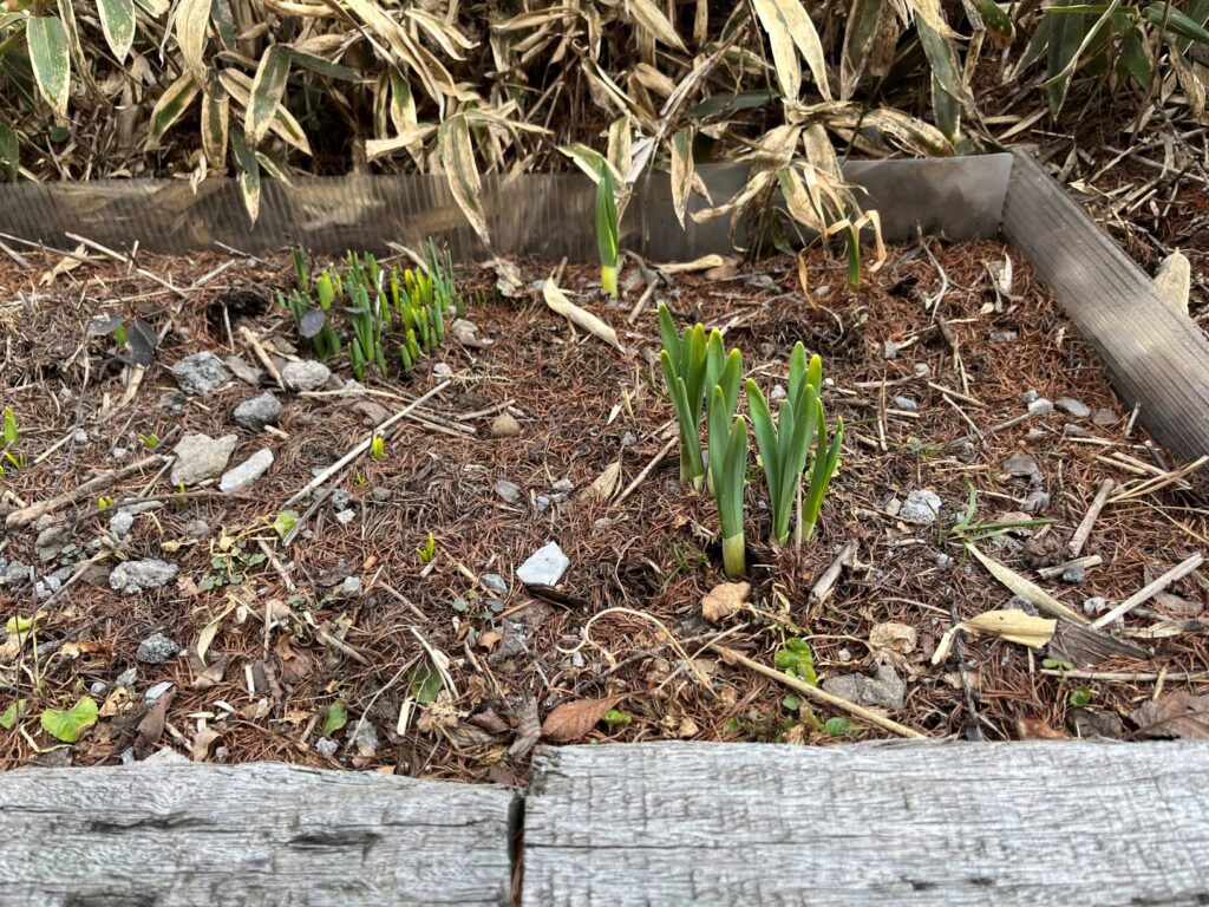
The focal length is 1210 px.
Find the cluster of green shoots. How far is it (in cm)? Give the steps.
Position in the image: (729, 436)
Endpoints: (661, 305), (809, 537)
Size in pixels = √((809 − 661)² + (537 − 305)²) = 275 px
Actual size ≈ 18.1 cm
Distance from the camera = focal length × actual size / size in pixels = 1210 × 18.1 / 275 = 79.6 cm
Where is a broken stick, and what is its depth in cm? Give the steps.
Position in the image: (1090, 519)
Endpoints: (1070, 555), (1110, 480)
Size in pixels = √((1110 − 1070)² + (555 − 480)²) = 85 px
Actual size ≈ 6.3 cm
Distance from the camera = focal length × actual size / size in pixels = 1210 × 6.3 / 85 = 89.7 cm
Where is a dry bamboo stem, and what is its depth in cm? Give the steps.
Position in the image: (818, 693)
Endpoints: (710, 647), (927, 739)
Size in pixels = √((927 − 710)² + (739 − 647)²) = 236 px
Actual size ≈ 15.0 cm
Distance from the camera = focal length × actual size / size in pixels = 1210 × 15.0 / 236 = 76.9 cm
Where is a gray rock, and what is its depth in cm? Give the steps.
Position in the image: (870, 689)
Endpoints: (823, 685), (906, 691)
Size in pixels = √((906 − 823)² + (691 − 685)²) = 83 px
Actual size ≈ 5.3 cm
Distance from the camera = focal length × actual size / size in pixels = 1210 × 5.3 / 83 = 77.3 cm
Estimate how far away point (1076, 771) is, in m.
0.633
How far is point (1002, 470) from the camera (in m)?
0.929
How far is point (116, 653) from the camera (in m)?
0.821
